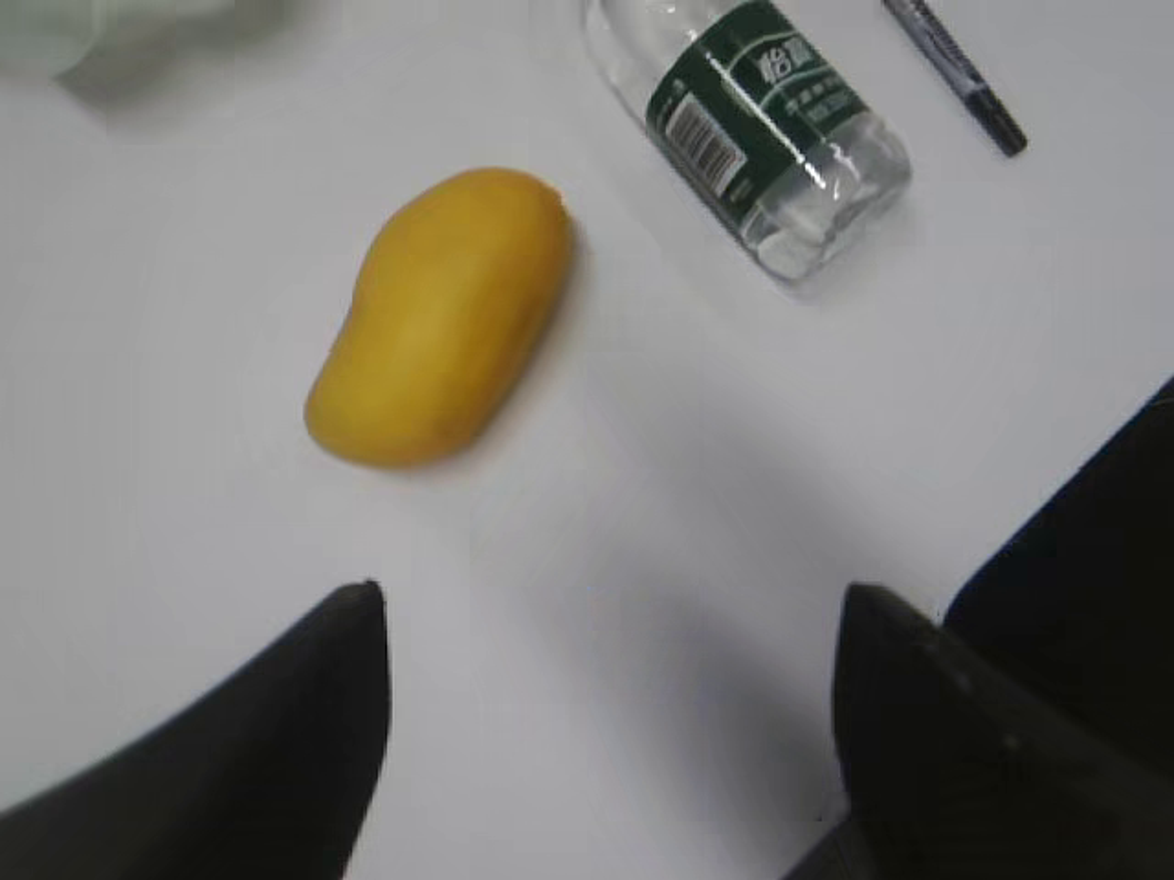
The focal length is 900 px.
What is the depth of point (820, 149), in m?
0.291
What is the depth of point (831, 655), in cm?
32.2
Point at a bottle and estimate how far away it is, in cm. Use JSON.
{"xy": [767, 132], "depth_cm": 29.2}
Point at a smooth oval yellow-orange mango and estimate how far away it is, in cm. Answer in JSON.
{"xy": [463, 275], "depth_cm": 29.5}
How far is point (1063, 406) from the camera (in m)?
0.327
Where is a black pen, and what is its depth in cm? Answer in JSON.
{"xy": [943, 55], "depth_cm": 33.9}
